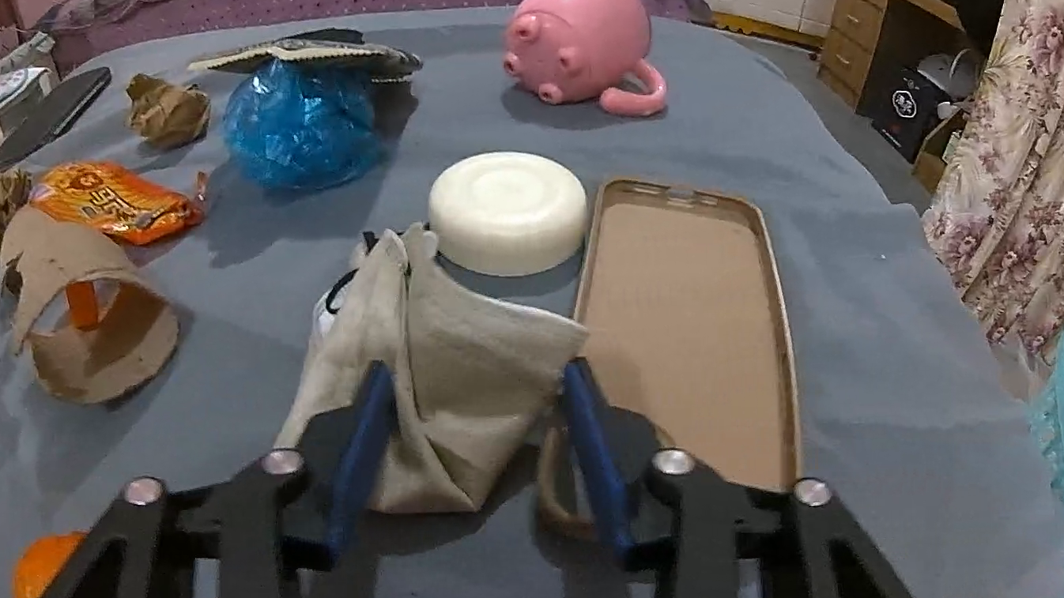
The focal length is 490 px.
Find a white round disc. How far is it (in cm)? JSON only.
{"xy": [510, 212], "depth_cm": 16.8}
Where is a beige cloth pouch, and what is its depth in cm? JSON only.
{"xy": [466, 326], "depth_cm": 11.5}
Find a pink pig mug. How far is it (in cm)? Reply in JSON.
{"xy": [577, 42], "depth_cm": 24.2}
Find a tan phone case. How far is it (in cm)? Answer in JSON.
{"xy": [688, 326], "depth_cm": 14.9}
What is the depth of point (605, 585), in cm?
9.3
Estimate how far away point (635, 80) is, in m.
0.290
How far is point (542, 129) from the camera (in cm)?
24.6
